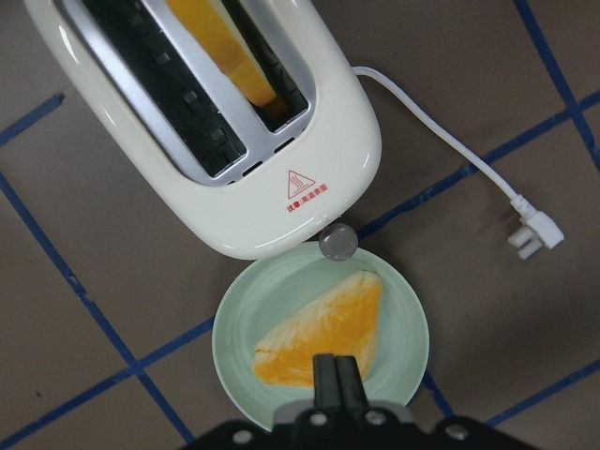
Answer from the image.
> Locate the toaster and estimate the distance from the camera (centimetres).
<333, 131>, 23.4 centimeters
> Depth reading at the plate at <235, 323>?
Looks like 40.9 centimeters.
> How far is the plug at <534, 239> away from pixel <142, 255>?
Roughly 35.5 centimeters in a straight line.
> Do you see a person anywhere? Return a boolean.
false
